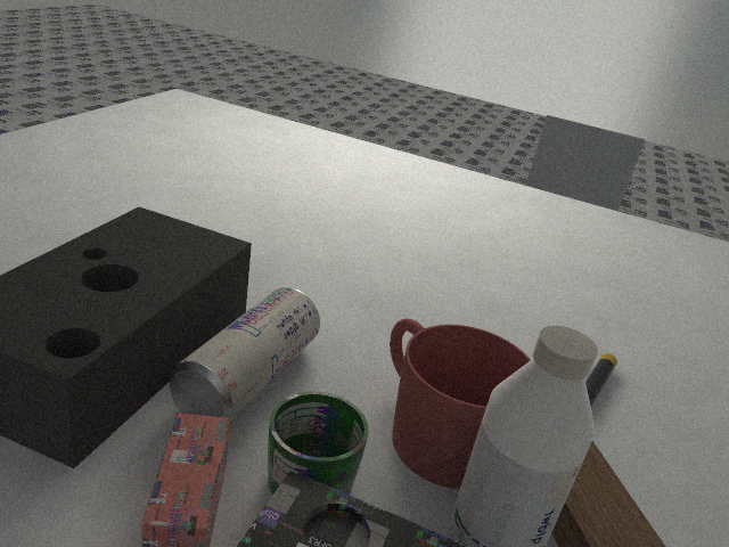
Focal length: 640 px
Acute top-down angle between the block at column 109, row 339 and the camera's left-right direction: 70 deg
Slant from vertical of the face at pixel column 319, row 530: 90 deg
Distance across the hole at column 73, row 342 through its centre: 32 millimeters
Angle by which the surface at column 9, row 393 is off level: 90 deg
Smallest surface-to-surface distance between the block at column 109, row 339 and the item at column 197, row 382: 18 millimeters
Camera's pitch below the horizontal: 29 deg
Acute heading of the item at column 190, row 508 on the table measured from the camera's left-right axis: 88 deg
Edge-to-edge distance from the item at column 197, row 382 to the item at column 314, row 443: 34 millimeters
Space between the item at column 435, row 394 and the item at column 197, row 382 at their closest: 62 millimeters
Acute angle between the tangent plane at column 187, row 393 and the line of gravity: 0 deg
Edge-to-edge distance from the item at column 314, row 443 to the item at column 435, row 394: 34 millimeters
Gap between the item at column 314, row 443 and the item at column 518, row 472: 63 millimeters
